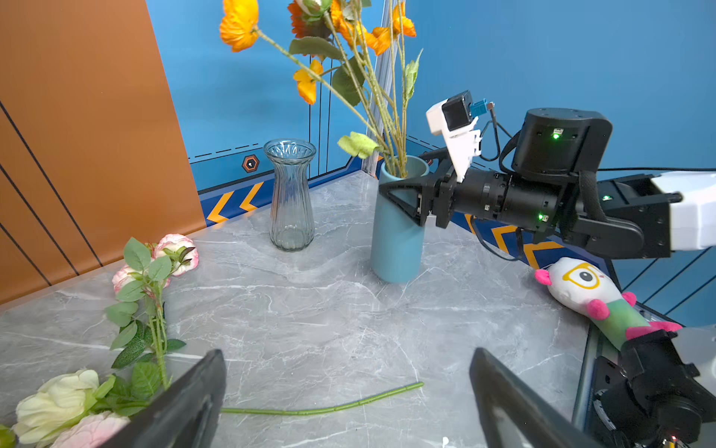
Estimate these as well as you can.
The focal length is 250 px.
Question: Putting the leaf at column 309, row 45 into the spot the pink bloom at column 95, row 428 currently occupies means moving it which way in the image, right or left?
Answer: left

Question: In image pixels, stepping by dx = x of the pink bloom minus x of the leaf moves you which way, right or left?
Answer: left

